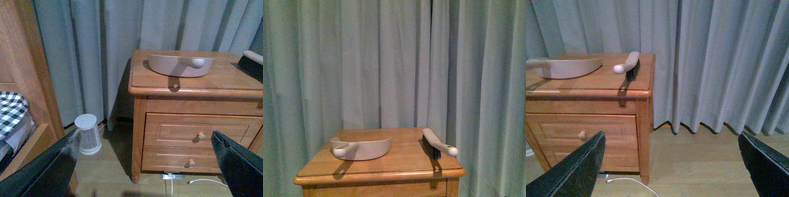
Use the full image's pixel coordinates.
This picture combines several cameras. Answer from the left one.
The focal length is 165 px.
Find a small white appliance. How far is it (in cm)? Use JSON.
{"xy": [87, 133], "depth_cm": 79.2}
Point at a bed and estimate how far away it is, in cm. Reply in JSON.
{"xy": [12, 111], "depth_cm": 34.2}
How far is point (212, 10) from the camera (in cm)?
68.9
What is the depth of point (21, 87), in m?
0.389
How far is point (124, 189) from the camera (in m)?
0.691
